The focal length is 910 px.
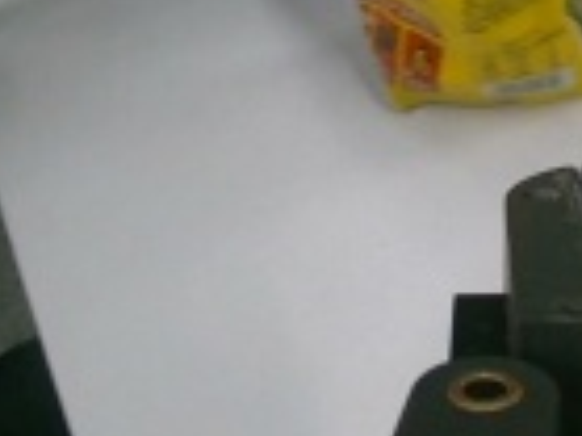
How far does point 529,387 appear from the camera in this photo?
0.234 ft

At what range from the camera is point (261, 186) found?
361mm

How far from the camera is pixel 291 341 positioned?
12.57 inches

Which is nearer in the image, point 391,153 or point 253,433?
point 253,433

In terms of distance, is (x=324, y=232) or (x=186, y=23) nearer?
(x=324, y=232)

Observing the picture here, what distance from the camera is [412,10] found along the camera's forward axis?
0.319 m

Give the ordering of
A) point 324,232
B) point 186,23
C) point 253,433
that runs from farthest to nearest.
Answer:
1. point 186,23
2. point 324,232
3. point 253,433

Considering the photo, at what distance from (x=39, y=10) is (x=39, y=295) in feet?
0.504

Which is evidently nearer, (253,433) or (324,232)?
(253,433)

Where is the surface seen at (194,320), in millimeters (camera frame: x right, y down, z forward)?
(-31, 36, 337)

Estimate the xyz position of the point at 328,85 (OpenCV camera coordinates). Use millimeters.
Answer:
(17, -54, 378)

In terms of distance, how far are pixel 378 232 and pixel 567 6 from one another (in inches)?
4.11

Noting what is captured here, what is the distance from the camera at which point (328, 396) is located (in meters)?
0.303

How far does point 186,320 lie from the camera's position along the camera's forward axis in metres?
0.338

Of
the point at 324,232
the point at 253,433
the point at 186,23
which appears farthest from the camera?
the point at 186,23

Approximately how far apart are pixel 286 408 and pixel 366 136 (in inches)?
4.39

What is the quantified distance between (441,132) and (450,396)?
283mm

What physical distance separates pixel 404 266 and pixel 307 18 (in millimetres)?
135

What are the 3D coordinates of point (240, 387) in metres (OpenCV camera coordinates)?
(-0.015, 0.056, 0.317)

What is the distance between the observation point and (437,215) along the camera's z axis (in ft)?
1.075

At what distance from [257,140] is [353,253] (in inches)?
2.77

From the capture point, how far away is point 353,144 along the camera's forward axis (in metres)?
0.358

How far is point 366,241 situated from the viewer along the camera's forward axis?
1.088 ft
